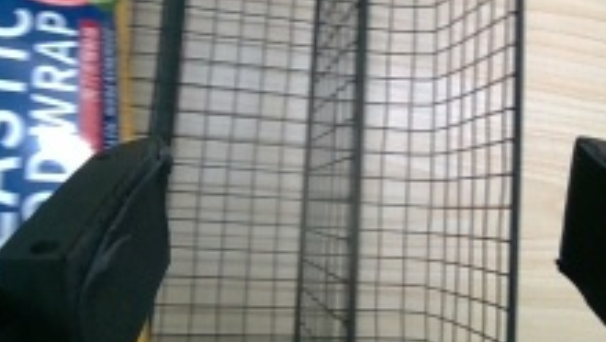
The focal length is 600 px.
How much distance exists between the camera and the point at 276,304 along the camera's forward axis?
326mm

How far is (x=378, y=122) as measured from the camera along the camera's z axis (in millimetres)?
342

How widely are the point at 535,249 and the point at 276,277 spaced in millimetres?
156

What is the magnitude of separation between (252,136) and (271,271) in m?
0.07

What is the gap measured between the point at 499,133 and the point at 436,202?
0.06 m

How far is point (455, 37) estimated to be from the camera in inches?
13.97

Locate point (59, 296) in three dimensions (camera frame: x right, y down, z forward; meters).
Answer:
(-0.027, 0.014, 0.066)

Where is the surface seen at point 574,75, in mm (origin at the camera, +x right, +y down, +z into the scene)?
(170, -60, 369)

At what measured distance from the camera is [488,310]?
0.35 metres

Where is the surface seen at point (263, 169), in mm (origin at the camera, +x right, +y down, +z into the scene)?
(-22, -1, 327)

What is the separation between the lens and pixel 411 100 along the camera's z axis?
34.7 centimetres

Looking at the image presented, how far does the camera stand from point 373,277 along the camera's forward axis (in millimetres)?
338

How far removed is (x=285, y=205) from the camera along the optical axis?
0.33 metres

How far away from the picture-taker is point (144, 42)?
1.037 ft

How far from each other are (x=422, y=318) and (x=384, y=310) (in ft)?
0.08

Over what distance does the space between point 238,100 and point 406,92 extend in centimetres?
9.8

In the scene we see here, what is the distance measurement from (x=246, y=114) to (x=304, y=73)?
0.133 ft

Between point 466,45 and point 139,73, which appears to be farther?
point 466,45

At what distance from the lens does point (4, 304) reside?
0.220 feet
